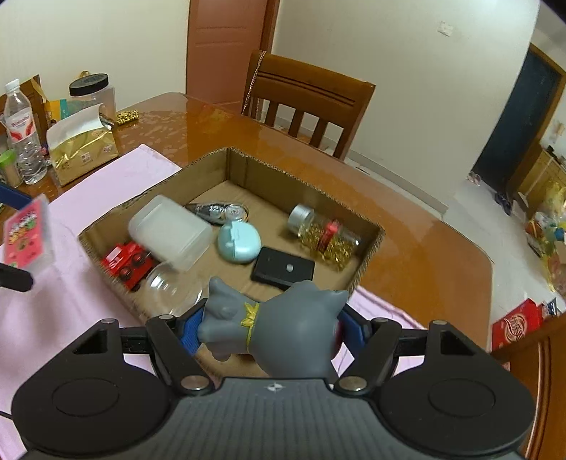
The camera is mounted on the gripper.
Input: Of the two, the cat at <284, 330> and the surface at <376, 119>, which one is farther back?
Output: surface at <376, 119>
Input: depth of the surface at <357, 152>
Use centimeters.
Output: 203.3
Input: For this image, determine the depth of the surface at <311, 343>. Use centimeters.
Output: 10.3
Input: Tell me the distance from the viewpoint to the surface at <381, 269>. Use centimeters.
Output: 36.3
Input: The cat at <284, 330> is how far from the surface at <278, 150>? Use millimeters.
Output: 467
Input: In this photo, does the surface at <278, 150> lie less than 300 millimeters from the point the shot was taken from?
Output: no
